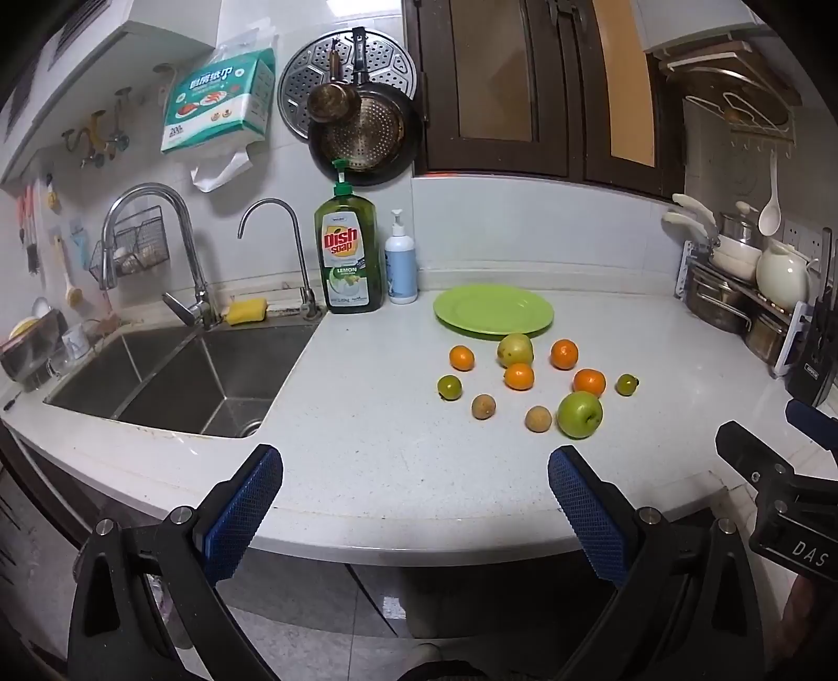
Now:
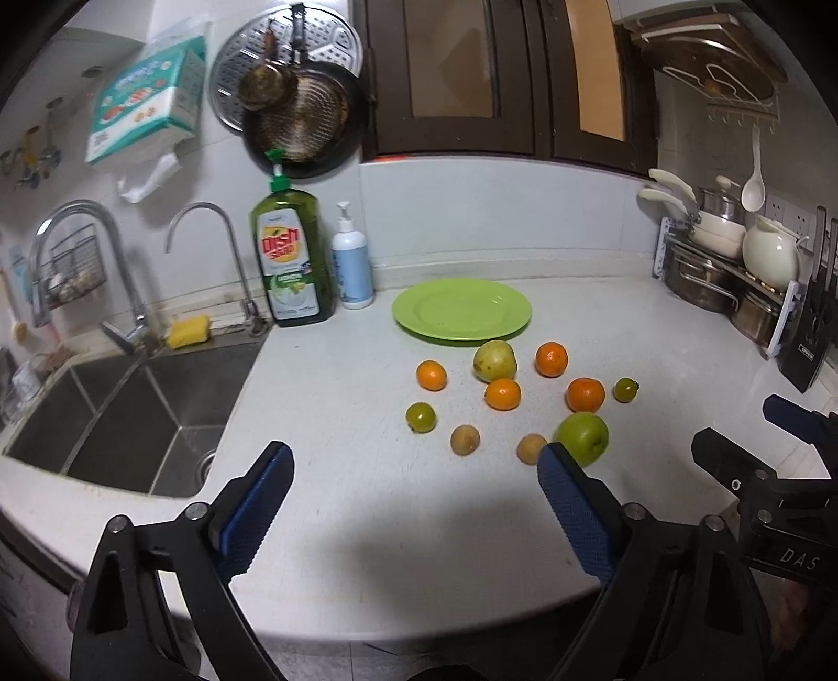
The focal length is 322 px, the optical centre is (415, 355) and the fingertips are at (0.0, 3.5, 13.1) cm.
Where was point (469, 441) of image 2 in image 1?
[487, 408]
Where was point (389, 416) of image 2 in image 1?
[423, 386]
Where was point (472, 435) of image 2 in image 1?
[489, 403]
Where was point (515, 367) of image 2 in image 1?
[532, 356]
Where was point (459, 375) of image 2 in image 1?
[485, 361]
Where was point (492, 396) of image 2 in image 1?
[509, 377]
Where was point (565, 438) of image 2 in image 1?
[565, 411]
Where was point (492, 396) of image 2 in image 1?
[510, 377]
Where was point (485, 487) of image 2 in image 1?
[496, 445]
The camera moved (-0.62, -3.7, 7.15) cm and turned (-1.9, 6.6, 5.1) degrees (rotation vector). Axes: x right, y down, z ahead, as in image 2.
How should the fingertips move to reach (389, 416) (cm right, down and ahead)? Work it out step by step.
In image 1: (423, 386)
Lens distortion: small
With the camera's turn undone = (423, 386) rotated by (1.9, -6.6, -5.1) degrees = (388, 376)
Shift in y = 376 - 416 = -40 px
Pixels from centre = 376 - 355 = 21 px
Depth = (focal length × move down - pixels from centre × move ahead) / shift = (322 × (-3.7) - 21 × 7.15) / (-40) = (-1191.4 - 150.15) / (-40) = -1341.55 / (-40) = 33.5 cm
Right of the camera = (x - centre x) × depth / focal length = (389 - 415) × 33.5 / 322 = -2.7 cm
Down from the camera = (y - centre y) × depth / focal length = (416 - 355) × 33.5 / 322 = 6.3 cm
From the fingertips = (right, down, depth) - fingertips = (-2.7, 6.3, 33.5) - (0.0, 3.5, 13.1) = (-2.7, 2.8, 20.4) cm
Would closing now pinch that exact spot? no
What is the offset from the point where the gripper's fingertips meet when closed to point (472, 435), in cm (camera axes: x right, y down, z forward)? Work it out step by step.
In image 1: (489, 403)
Lens distortion: small
With the camera's turn undone = (489, 403) rotated by (1.9, -6.6, -5.1) degrees = (454, 386)
Shift in y = 386 - 435 = -49 px
Pixels from centre = 386 - 355 = 31 px
Depth = (focal length × move down - pixels from centre × move ahead) / shift = (322 × (-3.7) - 31 × 7.15) / (-49) = (-1191.4 - 221.65) / (-49) = -1413.05 / (-49) = 28.8 cm
Right of the camera ≈ 5.3 cm
Down from the camera ≈ 7.4 cm
From the fingertips = (right, down, depth) - fingertips = (5.3, 7.4, 28.8) - (0.0, 3.5, 13.1) = (5.3, 3.9, 15.7) cm
Would closing now pinch that exact spot? no
